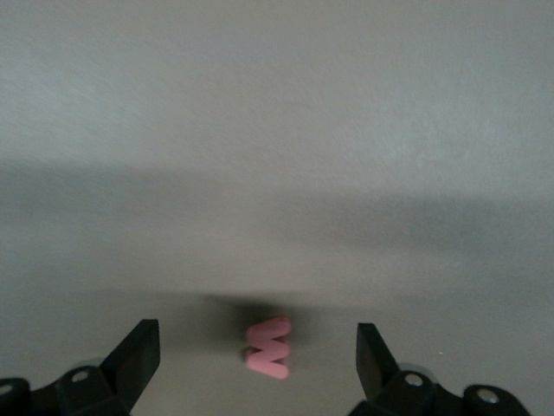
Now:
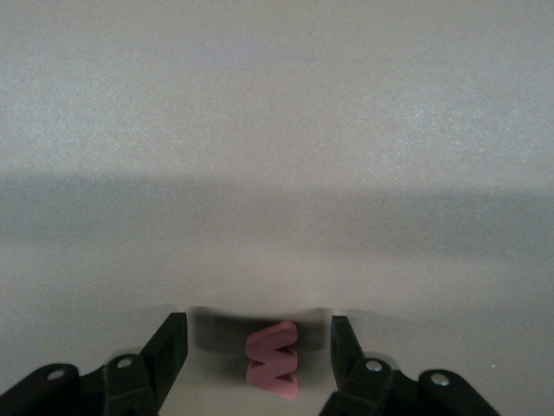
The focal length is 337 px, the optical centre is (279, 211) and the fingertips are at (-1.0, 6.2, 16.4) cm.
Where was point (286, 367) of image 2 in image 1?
[280, 354]
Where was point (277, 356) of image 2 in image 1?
[272, 344]
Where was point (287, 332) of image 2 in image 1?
[283, 325]
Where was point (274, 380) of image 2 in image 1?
[268, 363]
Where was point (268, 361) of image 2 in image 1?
[264, 348]
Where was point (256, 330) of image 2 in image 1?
[255, 323]
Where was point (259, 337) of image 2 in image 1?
[257, 328]
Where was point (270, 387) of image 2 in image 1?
[264, 369]
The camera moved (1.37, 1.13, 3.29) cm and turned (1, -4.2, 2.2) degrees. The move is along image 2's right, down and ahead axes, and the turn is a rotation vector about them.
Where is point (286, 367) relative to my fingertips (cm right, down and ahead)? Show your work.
In image 1: (280, 354)
Lens distortion: small
Without the rotation = (280, 354) rotated by (-1, 4.2, -2.2) degrees = (311, 361)
Parallax in x = 311 - 286 = 25 px
Pixels from centre = 311 - 279 = 32 px
Depth = (focal length × move right - pixels from centre × move ahead) / parallax = (337 × 1.37 - 32 × 3.29) / 25 = (461.69 - 105.28) / 25 = 356.41 / 25 = 14.3 cm
Right of the camera = (x - centre x) × depth / focal length = (286 - 279) × 14.3 / 337 = 0.3 cm
Down from the camera = (y - centre y) × depth / focal length = (367 - 211) × 14.3 / 337 = 6.6 cm
Offset = (right, down, depth) - fingertips = (0.3, 6.6, 14.3) - (-1.0, 6.2, 16.4) = (1.3, 0.4, -2.1) cm
Between the fingers? yes
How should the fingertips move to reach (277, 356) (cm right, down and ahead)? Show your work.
In image 1: (272, 344)
Lens distortion: small
Without the rotation = (272, 344) rotated by (-1, 4.2, -2.2) degrees = (302, 351)
Parallax in x = 302 - 277 = 25 px
Pixels from centre = 302 - 279 = 23 px
Depth = (focal length × move right - pixels from centre × move ahead) / parallax = (337 × 1.37 - 23 × 3.29) / 25 = (461.69 - 75.67) / 25 = 386.02 / 25 = 15.4 cm
Right of the camera = (x - centre x) × depth / focal length = (277 - 279) × 15.4 / 337 = -0.1 cm
Down from the camera = (y - centre y) × depth / focal length = (356 - 211) × 15.4 / 337 = 6.6 cm
Offset = (right, down, depth) - fingertips = (-0.1, 6.6, 15.4) - (-1.0, 6.2, 16.4) = (0.9, 0.4, -1.0) cm
Between the fingers? yes
